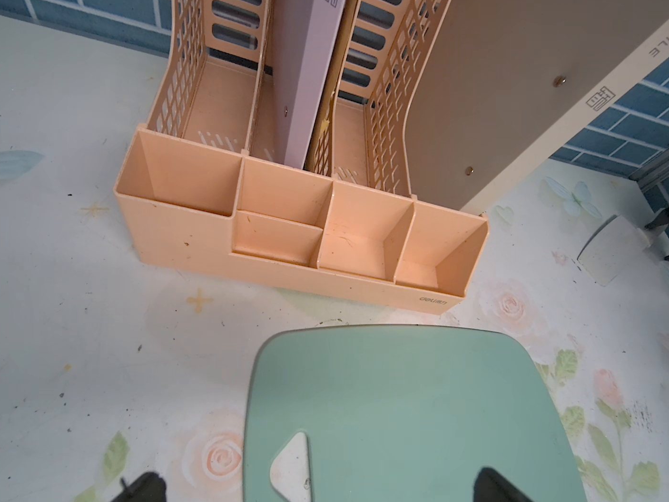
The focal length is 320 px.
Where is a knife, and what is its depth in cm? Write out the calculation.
Pixel: (611, 252)
Opposite edges: (594, 232), (631, 263)
Size in the image = sqrt((631 - 594)^2 + (263 - 232)^2) = 48 px
Physical size ≈ 7.4 cm
Depth = focal length * physical size / size in the image = 320 * 7.4 / 48 = 49.3 cm
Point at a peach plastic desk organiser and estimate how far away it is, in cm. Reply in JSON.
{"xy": [300, 234], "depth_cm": 29.8}
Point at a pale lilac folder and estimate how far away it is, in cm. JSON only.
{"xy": [305, 86], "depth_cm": 23.1}
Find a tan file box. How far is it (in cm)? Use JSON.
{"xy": [513, 86], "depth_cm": 27.6}
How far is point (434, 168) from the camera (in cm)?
35.3
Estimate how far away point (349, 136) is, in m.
0.458
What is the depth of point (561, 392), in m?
0.379
